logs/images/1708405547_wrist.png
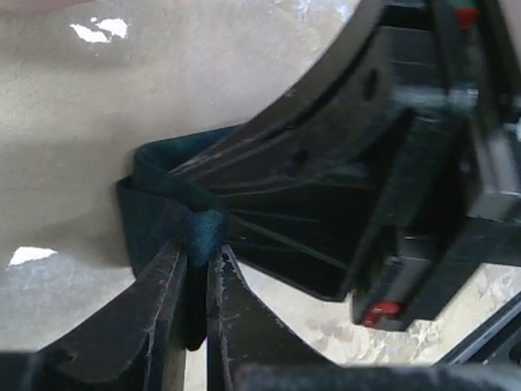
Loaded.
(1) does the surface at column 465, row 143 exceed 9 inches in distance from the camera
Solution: No.
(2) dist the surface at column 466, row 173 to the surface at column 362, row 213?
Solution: 1.8 inches.
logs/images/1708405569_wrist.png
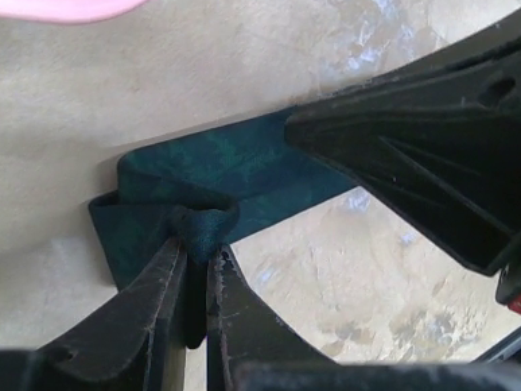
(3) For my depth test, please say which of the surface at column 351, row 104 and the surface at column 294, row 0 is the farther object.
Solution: The surface at column 294, row 0.
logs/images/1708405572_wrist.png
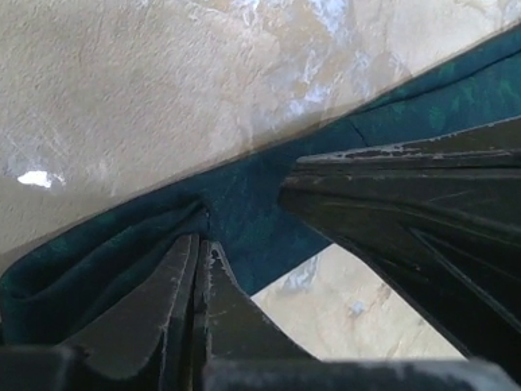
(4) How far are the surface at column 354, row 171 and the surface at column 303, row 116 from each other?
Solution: 2.6 inches.
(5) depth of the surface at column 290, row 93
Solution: 7.2 inches.
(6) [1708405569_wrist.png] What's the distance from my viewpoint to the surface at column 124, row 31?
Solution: 7.0 inches.
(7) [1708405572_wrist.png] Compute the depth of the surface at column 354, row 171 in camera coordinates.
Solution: 5.1 inches.
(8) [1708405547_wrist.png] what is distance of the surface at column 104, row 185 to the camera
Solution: 7.6 inches.
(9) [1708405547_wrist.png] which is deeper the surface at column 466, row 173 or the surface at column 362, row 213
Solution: The surface at column 362, row 213.
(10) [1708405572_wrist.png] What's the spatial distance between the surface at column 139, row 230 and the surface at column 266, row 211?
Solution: 2.0 inches.
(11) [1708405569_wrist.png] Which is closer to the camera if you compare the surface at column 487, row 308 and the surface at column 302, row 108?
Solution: The surface at column 302, row 108.
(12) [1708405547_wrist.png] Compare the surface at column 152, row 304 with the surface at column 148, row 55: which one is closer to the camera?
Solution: The surface at column 152, row 304.
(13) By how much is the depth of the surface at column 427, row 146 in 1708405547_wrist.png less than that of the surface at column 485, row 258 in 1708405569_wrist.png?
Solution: 1.7 inches.
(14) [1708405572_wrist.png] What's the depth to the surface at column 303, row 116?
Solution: 7.6 inches.
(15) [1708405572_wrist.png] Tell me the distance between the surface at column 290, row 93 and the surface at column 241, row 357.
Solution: 4.9 inches.
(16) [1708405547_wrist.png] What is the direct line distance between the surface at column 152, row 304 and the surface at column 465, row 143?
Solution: 2.9 inches.
